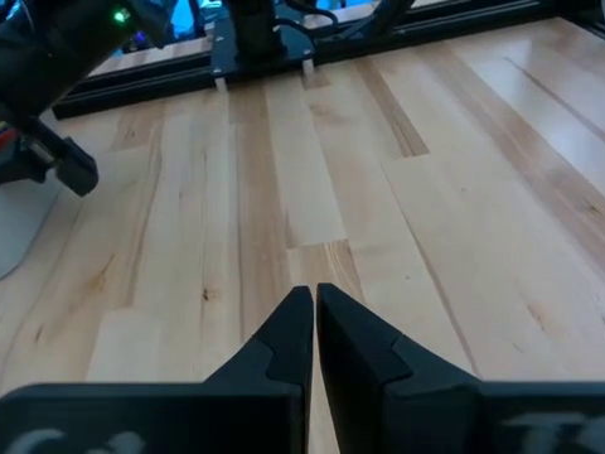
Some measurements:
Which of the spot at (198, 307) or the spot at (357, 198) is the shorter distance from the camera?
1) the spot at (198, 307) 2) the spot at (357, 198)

1

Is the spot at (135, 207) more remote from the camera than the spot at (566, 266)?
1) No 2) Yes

2

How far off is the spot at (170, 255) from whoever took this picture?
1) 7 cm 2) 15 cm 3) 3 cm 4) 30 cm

4

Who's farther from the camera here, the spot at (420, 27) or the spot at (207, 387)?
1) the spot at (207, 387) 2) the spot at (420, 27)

2

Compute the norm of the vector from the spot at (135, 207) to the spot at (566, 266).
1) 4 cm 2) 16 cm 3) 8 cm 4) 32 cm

4

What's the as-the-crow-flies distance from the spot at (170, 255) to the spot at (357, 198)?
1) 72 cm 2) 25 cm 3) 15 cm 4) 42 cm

3

